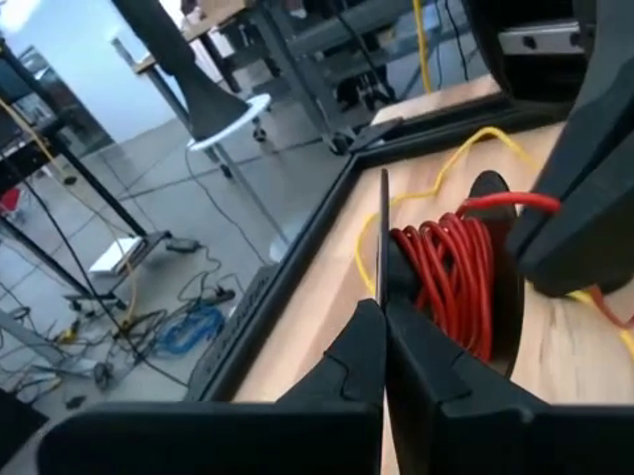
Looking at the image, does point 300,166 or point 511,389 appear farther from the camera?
point 300,166

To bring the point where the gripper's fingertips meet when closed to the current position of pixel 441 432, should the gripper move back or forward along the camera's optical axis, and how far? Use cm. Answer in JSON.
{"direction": "back", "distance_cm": 5.0}

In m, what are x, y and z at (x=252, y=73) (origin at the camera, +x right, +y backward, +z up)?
(-0.525, -3.602, 1.366)

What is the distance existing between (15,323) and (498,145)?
2.37 meters

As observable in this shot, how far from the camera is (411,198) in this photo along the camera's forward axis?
0.45 m

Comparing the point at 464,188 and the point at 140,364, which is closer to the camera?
the point at 464,188

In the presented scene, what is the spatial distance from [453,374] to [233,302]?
1.90 m

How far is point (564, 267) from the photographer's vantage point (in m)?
0.08

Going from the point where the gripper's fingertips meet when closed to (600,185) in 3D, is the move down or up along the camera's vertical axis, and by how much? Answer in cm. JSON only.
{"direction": "up", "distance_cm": 3.0}

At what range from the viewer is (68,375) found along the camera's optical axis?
84.24 inches

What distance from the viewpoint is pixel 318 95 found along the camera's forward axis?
8.176 feet

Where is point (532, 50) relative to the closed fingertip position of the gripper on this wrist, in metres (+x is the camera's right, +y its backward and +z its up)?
(0.063, -0.045, 0.090)

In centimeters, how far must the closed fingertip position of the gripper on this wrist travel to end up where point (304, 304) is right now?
29.6

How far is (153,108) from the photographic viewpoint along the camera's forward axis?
514.1cm

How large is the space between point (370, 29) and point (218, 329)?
164.0 centimetres

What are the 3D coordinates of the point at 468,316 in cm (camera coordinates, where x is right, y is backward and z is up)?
(4.1, -11.4, -2.1)

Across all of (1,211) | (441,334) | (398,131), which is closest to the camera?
(441,334)

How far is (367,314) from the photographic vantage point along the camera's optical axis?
0.09 metres

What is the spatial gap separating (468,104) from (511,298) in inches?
17.66

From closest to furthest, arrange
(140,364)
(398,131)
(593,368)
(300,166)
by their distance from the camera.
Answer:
(593,368) → (398,131) → (140,364) → (300,166)

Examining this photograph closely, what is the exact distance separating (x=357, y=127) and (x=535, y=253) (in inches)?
107.53

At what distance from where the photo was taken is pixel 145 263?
2798 millimetres

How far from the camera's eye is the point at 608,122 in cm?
8.4

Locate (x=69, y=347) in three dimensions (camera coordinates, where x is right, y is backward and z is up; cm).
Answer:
(-132.6, -237.1, -59.3)

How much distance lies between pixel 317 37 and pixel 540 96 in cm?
232.5

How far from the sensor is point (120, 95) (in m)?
5.01

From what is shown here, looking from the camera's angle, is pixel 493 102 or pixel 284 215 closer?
pixel 493 102
